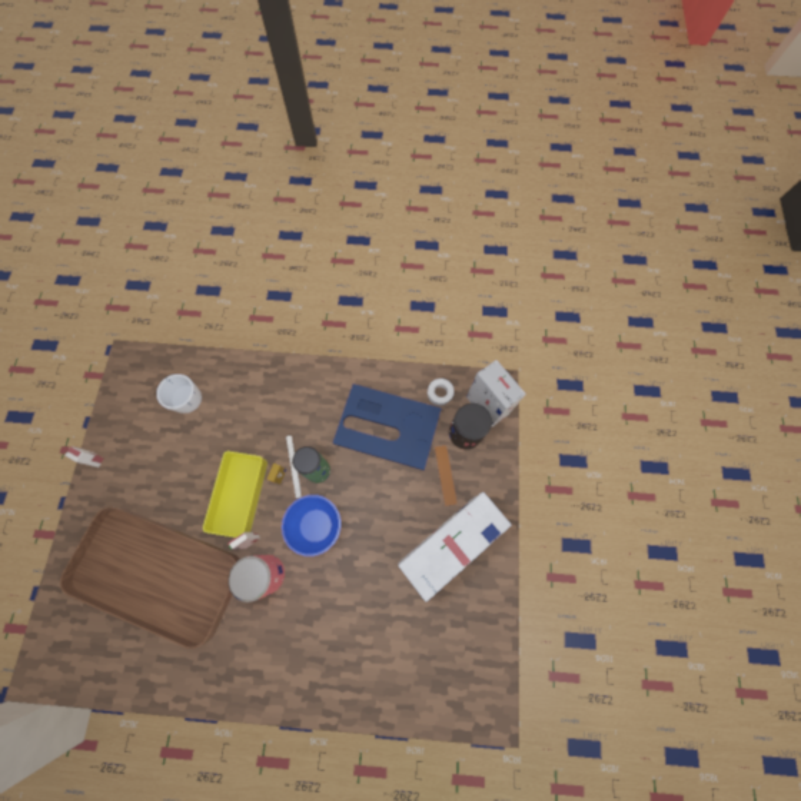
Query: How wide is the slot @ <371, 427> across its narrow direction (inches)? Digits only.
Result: 1.2
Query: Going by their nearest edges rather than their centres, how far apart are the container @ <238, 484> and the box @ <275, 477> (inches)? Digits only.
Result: 0.9
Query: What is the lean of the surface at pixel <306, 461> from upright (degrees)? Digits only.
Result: 90
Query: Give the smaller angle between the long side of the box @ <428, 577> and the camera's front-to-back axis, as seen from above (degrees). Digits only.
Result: 50
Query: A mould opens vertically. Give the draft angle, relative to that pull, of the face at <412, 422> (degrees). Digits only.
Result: 89
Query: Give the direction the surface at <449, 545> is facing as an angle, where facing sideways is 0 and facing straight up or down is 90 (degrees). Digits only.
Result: 90
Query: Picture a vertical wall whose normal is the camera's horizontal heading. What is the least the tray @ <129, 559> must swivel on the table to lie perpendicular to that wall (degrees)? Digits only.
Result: 70
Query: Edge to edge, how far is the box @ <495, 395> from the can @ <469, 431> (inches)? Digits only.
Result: 0.7
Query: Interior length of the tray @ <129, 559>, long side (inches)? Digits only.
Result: 12.1
